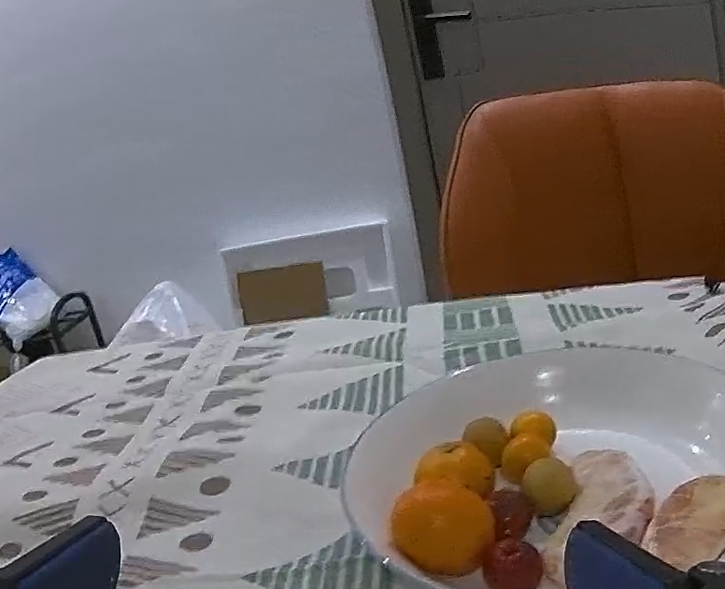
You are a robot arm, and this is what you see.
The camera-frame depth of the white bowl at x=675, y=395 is 0.3m.
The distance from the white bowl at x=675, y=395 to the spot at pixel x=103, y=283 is 1.9m.
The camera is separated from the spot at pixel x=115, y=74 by 1.8m.
